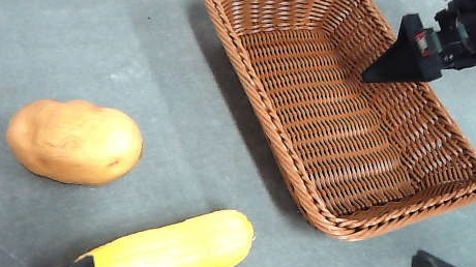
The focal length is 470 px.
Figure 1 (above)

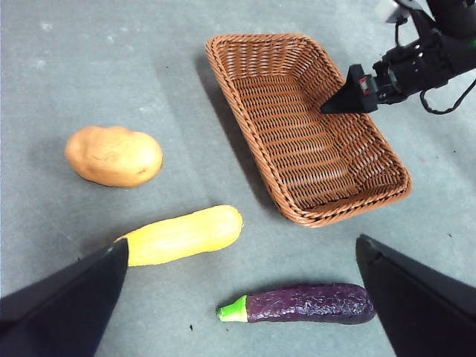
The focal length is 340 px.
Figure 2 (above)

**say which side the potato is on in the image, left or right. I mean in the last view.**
left

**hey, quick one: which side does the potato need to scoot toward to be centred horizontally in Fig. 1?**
right

